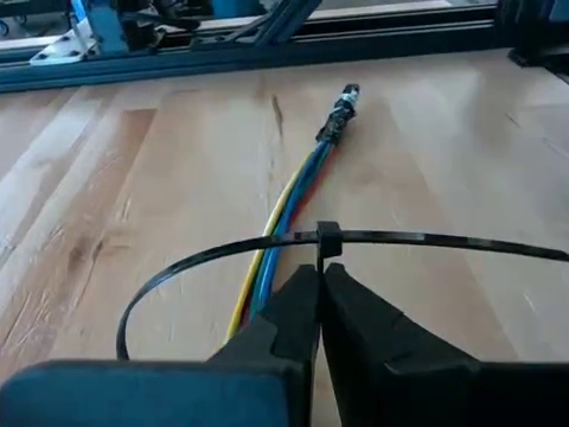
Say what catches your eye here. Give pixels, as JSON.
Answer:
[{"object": "cables", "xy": [283, 220]}, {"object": "thin black zip tie", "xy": [419, 241]}]

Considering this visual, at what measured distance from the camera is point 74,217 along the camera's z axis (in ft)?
0.703

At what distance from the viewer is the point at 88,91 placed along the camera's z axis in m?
0.344

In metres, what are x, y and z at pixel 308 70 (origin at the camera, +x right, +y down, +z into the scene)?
(0.022, -0.128, 0.346)

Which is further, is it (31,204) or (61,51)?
(61,51)

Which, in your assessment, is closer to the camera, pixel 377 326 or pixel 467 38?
pixel 377 326

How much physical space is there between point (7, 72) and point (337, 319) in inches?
15.88

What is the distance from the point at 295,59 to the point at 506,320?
0.283 metres

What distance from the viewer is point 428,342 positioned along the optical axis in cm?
6.4

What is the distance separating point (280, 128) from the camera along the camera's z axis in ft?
0.890

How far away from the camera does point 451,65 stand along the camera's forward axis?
1.092 ft

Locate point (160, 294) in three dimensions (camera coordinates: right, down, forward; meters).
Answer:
(-0.055, 0.036, 0.170)

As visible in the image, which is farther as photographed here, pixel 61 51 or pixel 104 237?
pixel 61 51

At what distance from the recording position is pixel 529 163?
0.724 ft

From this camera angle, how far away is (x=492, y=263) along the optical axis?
168 millimetres

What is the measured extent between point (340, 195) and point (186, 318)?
0.341 ft

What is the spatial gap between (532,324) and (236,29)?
356 mm

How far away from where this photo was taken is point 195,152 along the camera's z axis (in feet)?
0.841
